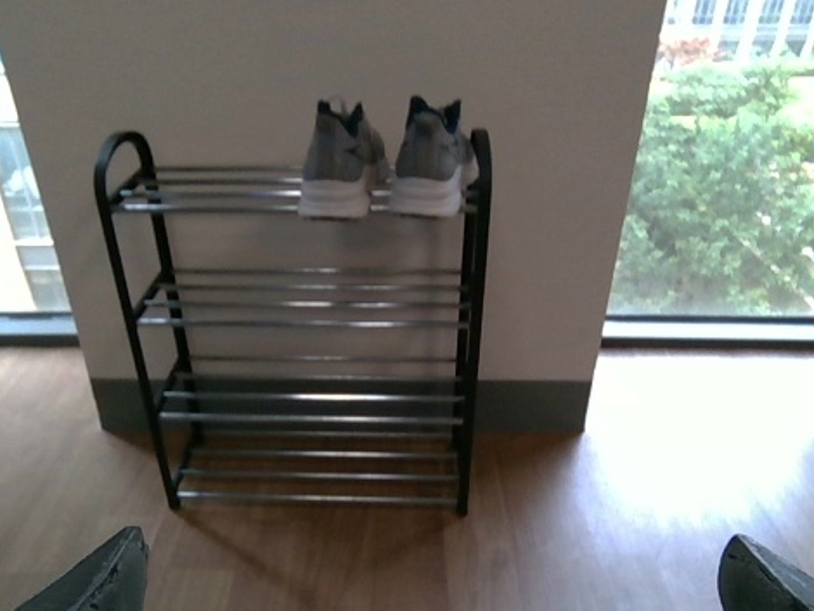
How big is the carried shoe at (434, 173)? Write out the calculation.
Physical size ~ 11.1 cm
Edge pixels: (430, 215), (443, 107)
Apparent size = sqrt((443 - 430)**2 + (215 - 107)**2) = 109 px
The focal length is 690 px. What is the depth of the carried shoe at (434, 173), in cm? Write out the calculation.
Distance from the camera = focal length * physical size / apparent size = 690 * 11.1 / 109 = 70.3 cm
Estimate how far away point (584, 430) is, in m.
1.192
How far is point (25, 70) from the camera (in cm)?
91.5
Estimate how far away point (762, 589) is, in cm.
8.9
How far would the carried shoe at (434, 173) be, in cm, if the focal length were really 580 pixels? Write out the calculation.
Distance from the camera = focal length * physical size / apparent size = 580 * 11.1 / 109 = 59.1 cm
